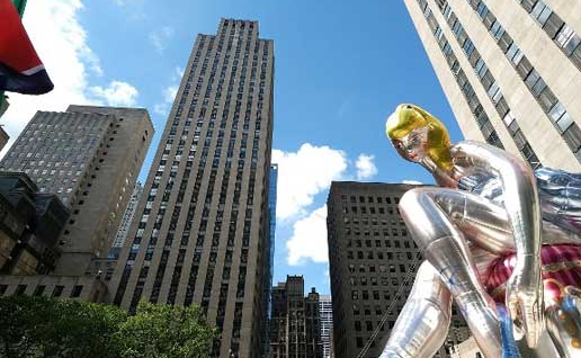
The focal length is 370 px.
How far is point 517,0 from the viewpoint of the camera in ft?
76.5

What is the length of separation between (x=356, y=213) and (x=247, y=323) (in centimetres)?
3464

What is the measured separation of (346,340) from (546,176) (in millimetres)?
62688

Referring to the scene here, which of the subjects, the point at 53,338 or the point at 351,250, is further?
the point at 351,250

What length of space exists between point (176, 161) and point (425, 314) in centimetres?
6325

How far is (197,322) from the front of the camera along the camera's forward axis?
32175 millimetres

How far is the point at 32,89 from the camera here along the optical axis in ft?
16.0

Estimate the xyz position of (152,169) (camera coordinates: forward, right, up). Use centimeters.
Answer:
(6130, -2198, 150)

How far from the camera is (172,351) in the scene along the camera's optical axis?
88.0ft

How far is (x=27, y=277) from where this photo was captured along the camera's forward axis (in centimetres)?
4730

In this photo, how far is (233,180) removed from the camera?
61994mm

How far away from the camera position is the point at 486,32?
26.3 meters

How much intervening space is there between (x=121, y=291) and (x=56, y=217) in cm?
2358

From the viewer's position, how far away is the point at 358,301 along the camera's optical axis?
204 feet

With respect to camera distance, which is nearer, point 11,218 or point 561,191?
point 561,191

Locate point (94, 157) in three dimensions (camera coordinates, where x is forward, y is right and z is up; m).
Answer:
(81.32, -41.20, 4.58)

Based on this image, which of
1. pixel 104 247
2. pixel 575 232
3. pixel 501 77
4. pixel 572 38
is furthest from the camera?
pixel 104 247

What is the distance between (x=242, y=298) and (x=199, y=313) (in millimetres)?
15712

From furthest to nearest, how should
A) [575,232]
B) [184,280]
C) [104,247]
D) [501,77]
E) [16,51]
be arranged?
[104,247], [184,280], [501,77], [16,51], [575,232]

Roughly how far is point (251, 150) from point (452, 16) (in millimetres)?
41558

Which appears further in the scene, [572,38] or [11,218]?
[11,218]

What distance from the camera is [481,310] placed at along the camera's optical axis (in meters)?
3.24

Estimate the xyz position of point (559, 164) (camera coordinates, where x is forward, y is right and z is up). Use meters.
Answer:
(19.23, 14.40, 0.75)
